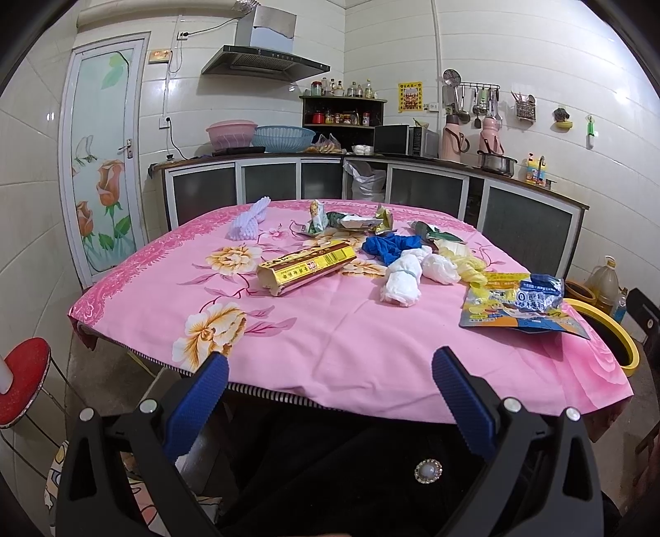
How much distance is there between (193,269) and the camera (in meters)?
0.336

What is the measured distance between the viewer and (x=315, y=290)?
0.306 meters

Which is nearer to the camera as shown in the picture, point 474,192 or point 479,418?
point 479,418

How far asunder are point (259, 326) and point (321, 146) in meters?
2.061

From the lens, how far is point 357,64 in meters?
1.968

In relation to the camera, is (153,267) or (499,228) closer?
(153,267)

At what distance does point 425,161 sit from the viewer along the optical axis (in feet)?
4.730

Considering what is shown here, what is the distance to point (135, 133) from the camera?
47.27 inches

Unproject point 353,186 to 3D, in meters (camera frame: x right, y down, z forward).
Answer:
(0.196, -0.774, 1.968)

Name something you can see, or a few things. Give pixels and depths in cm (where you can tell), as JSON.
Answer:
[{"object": "pink flowered tablecloth", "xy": [330, 331], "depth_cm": 23.0}, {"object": "red stool", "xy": [23, 372]}, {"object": "flat snack bag", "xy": [516, 304], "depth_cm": 28.4}, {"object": "gold box", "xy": [307, 267], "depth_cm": 29.9}, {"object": "blue rag", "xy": [390, 246], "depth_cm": 42.0}]

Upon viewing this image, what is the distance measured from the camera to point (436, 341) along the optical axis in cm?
22.3

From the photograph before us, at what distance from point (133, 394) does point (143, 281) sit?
73.1cm

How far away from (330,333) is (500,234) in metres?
1.448

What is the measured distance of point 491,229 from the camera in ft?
4.134

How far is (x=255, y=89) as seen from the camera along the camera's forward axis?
1.674 metres

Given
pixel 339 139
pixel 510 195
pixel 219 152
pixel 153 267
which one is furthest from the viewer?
pixel 339 139

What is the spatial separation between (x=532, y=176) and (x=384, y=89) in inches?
62.70

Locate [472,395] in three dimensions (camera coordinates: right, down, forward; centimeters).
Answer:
(4.9, 3.9, 7.1)
